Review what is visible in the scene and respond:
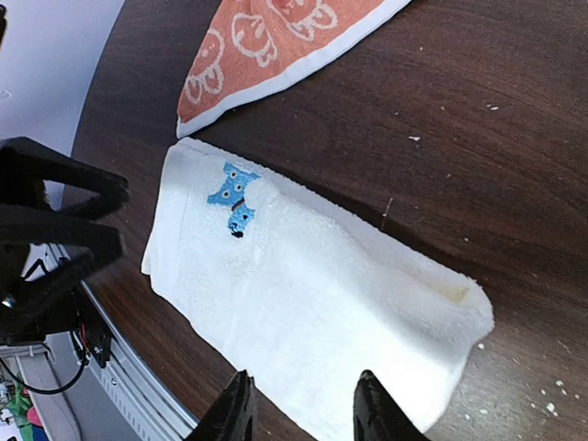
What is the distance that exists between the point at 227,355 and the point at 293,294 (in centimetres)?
7.8

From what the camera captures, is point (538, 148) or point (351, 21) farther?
point (351, 21)

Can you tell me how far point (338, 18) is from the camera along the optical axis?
0.578 feet

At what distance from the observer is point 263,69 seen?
205 mm

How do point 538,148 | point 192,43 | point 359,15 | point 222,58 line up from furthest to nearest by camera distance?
point 192,43 → point 222,58 → point 359,15 → point 538,148

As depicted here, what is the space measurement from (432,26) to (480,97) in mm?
54

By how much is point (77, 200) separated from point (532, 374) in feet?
1.774

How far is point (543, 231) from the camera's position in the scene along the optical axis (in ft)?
0.401

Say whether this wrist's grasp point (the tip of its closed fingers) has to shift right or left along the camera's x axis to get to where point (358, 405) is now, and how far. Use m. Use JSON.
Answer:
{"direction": "right", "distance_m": 0.017}

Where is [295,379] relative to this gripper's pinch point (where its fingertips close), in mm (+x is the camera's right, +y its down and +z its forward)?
(-4, 45, 82)

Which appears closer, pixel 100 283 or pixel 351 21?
pixel 351 21

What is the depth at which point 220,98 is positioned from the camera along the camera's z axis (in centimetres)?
22.2

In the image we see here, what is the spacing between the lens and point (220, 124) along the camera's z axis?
0.752 ft

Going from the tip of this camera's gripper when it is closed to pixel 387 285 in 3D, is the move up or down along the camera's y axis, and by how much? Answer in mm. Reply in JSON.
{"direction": "up", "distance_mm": 22}

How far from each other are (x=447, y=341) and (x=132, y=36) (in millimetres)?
464

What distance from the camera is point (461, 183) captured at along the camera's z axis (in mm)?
145

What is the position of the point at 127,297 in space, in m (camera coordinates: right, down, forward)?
(-0.188, 0.086, 0.299)

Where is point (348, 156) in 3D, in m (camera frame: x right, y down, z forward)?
(0.029, -0.036, 0.177)

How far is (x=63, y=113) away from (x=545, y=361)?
2.069 ft

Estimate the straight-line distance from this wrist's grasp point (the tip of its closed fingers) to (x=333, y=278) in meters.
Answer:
0.074

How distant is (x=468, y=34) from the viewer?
139 millimetres

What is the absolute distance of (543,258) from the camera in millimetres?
122

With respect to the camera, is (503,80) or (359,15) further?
(359,15)

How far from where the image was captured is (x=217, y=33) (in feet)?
0.725

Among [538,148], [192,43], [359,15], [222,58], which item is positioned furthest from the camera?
[192,43]

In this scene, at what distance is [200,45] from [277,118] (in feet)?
0.420

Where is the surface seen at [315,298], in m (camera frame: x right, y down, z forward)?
(0.009, 0.044, 0.170)
